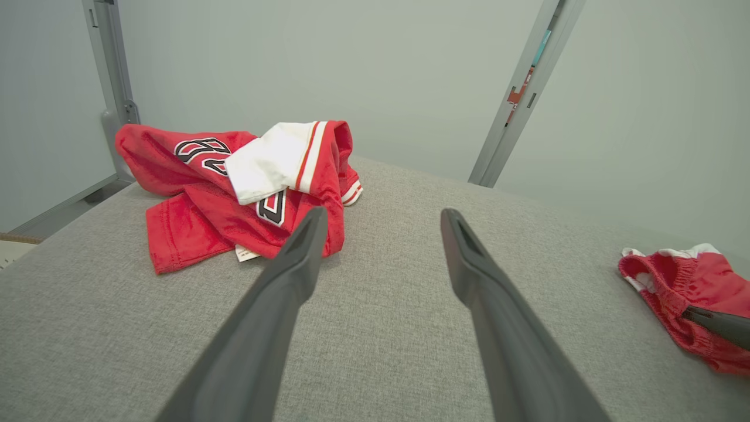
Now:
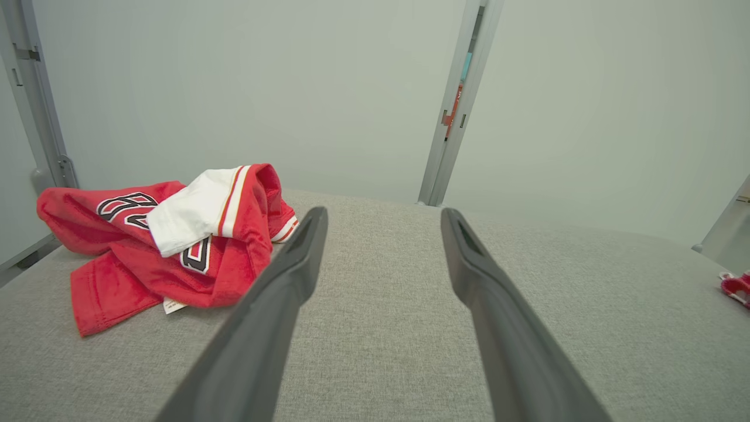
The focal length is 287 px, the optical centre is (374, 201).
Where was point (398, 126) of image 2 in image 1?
[459, 99]
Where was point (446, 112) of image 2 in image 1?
[515, 89]
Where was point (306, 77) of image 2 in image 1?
[370, 38]
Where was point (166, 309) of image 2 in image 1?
[239, 257]
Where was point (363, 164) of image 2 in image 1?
[416, 137]
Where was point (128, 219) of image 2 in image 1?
[205, 163]
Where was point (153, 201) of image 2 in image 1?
[226, 149]
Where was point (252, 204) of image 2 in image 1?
[329, 161]
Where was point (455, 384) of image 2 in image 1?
hidden
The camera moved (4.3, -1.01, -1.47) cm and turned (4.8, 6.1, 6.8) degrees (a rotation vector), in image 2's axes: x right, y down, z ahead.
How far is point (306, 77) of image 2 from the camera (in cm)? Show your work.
Same point in image 1: (370, 38)
Lens distortion: small
With the camera's turn undone = (370, 38) rotated by (-4.8, -6.1, -6.8) degrees = (323, 70)
Parallax in x = 323 - 306 = 17 px
Pixels from centre = 323 - 374 = -51 px
Depth = (focal length × move right - pixels from centre × move ahead) / parallax = (287 × 4.3 - (-51) × (-1.47)) / 17 = (1234.1 - 74.97) / 17 = 1159.13 / 17 = 68.2 cm
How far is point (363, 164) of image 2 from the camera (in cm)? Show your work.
Same point in image 1: (416, 137)
Lens distortion: small
With the camera's turn undone = (416, 137) rotated by (-4.8, -6.1, -6.8) degrees = (379, 160)
Parallax in x = 379 - 363 = 16 px
Pixels from centre = 379 - 374 = 5 px
Depth = (focal length × move right - pixels from centre × move ahead) / parallax = (287 × 4.3 - 5 × (-1.47)) / 16 = (1234.1 - (-7.35)) / 16 = 1241.45 / 16 = 77.6 cm
